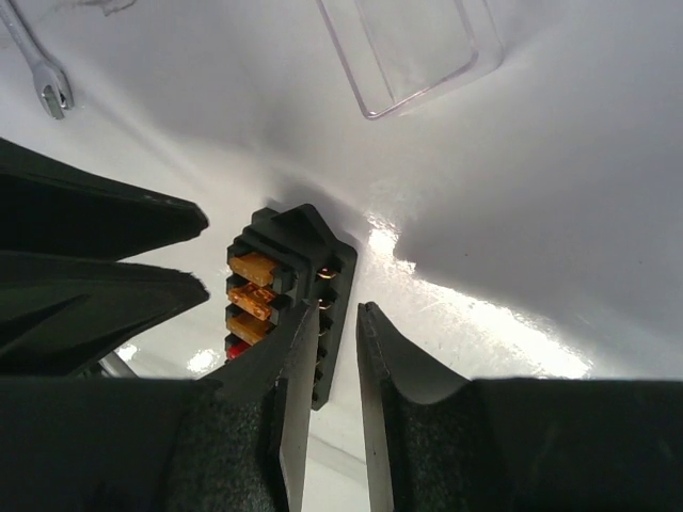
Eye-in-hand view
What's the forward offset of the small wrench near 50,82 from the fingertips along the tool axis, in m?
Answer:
About 0.17 meters along the axis.
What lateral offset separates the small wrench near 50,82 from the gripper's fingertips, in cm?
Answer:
It's 18 centimeters to the left.
